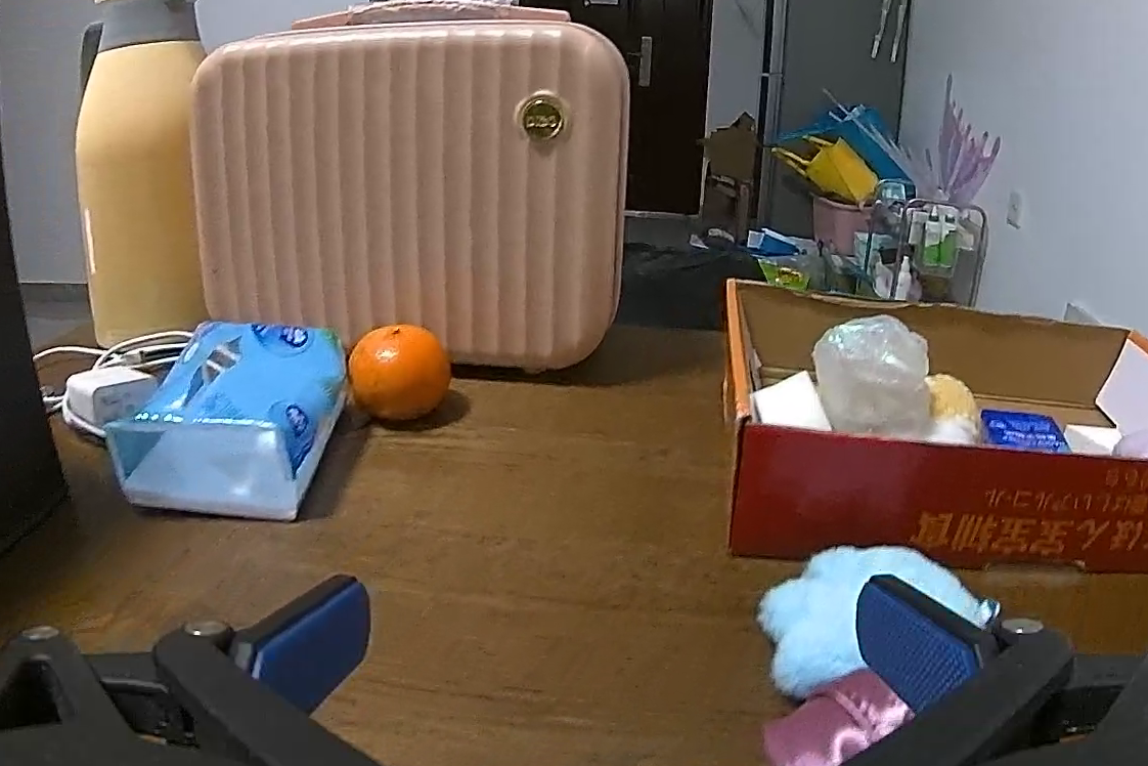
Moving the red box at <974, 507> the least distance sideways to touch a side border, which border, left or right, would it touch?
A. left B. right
B
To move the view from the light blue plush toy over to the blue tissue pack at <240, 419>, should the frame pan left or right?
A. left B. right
A
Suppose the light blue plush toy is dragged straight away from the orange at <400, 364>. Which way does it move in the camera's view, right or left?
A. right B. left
A
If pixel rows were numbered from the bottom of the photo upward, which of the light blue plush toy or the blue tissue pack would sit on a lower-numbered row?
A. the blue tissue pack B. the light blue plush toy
B
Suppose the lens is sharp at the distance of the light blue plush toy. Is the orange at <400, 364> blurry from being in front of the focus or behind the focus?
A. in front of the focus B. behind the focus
B
